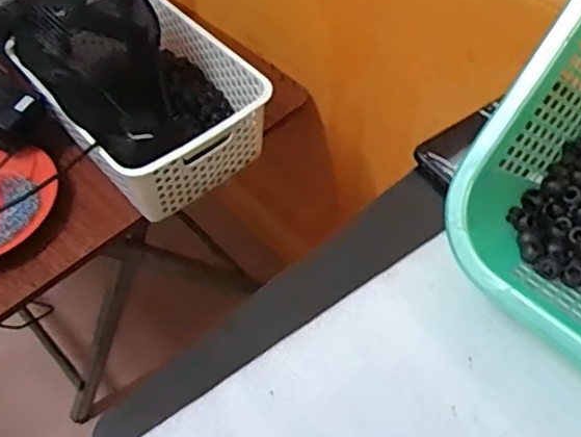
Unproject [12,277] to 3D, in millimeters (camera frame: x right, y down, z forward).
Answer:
(-327, 69, 750)

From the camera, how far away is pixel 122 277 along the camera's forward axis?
105.9 centimetres

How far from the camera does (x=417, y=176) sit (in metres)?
0.531

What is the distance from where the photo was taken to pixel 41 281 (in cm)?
75.8

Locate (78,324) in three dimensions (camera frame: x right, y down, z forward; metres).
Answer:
(-0.391, 0.194, 1.173)

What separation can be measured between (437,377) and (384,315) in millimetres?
55

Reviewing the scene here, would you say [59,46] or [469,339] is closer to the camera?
[469,339]

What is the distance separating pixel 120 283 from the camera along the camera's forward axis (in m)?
1.058

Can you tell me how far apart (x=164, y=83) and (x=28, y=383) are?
0.777 m

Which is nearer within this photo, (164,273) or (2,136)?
(2,136)

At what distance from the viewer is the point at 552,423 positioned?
0.397m

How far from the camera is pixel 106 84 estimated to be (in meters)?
0.815

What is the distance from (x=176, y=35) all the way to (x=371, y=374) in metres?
0.577

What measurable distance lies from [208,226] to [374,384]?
69.4cm

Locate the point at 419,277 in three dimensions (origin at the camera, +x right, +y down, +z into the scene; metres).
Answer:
(0.094, 0.043, 0.469)

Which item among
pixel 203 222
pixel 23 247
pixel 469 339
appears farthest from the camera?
pixel 203 222

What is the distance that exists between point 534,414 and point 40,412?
1.117 m

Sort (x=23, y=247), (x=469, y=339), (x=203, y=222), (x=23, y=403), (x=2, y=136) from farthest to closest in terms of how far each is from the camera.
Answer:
(x=23, y=403) > (x=203, y=222) > (x=2, y=136) > (x=23, y=247) > (x=469, y=339)

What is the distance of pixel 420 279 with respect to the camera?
0.468 metres

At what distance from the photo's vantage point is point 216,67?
0.834m

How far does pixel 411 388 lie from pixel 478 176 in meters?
0.145

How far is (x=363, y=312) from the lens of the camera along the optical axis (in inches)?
17.80

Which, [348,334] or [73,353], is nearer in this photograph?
[348,334]
